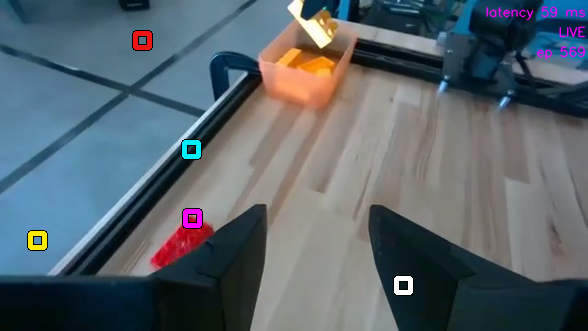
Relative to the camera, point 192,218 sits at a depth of 32.2 centimetres.
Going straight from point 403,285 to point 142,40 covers 285.9 centimetres.
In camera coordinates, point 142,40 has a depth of 239.9 centimetres.
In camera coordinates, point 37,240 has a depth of 122.3 centimetres.
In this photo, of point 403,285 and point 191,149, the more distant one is point 191,149.
